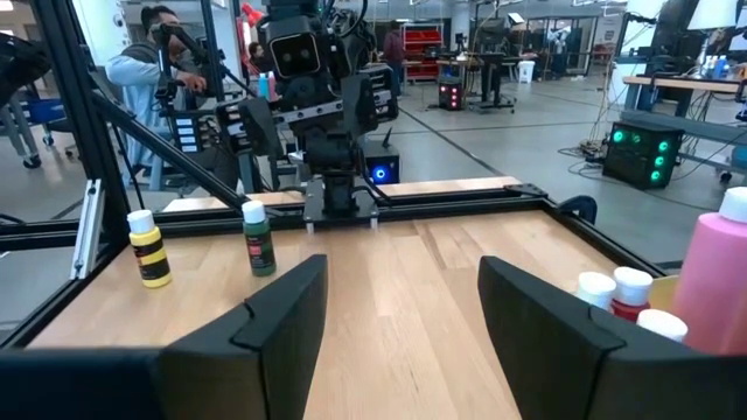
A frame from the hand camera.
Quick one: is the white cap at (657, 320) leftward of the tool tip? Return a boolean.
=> False
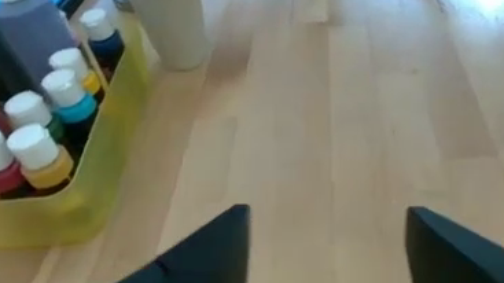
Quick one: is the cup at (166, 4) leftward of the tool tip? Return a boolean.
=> True
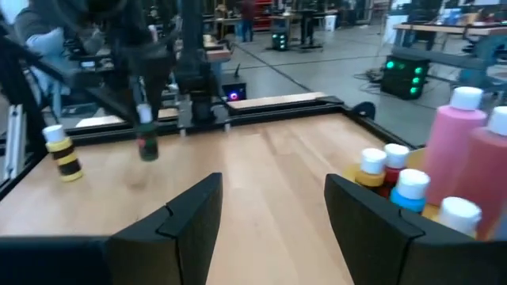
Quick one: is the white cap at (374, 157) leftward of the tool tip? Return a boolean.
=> False
